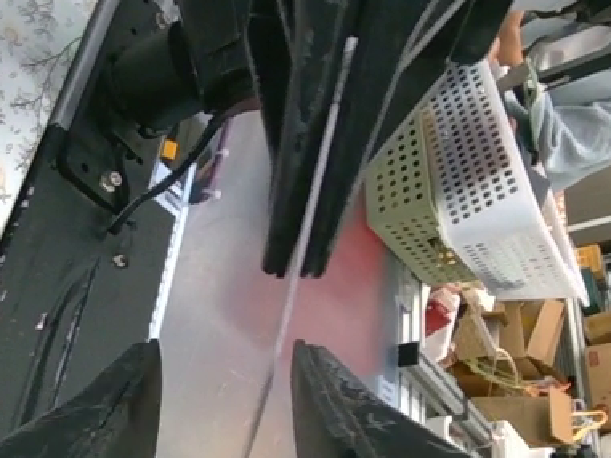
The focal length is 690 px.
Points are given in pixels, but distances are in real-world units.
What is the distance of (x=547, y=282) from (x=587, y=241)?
12.845 ft

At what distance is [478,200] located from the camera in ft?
2.478

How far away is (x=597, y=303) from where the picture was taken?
164.64 inches

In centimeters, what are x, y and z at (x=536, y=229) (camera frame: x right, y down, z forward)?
(23.4, 0.2, 73.3)

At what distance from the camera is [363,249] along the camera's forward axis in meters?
0.810

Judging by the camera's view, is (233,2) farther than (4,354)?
Yes

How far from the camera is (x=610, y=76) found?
5.019ft

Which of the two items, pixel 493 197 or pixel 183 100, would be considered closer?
pixel 183 100

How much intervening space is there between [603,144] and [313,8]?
1605 mm

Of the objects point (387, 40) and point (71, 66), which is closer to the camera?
point (387, 40)

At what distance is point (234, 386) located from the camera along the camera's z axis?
1.720ft

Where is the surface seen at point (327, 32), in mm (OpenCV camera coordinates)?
(3, -34, 124)

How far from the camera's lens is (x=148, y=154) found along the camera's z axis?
49.8 centimetres

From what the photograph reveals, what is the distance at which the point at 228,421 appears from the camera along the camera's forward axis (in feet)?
1.664

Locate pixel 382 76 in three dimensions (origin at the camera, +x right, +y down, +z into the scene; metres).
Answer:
(0.013, -0.027, 0.124)

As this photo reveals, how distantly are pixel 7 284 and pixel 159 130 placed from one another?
17.9 cm

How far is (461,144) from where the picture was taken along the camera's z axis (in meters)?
0.803

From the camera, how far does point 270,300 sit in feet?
1.987

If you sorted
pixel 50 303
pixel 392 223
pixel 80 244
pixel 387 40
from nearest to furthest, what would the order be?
pixel 387 40 → pixel 50 303 → pixel 80 244 → pixel 392 223

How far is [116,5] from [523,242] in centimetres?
48.0

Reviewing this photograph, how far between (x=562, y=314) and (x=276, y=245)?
3.913 m

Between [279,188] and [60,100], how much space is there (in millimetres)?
372

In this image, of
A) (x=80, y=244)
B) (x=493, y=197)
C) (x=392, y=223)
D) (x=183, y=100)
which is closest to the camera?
(x=80, y=244)
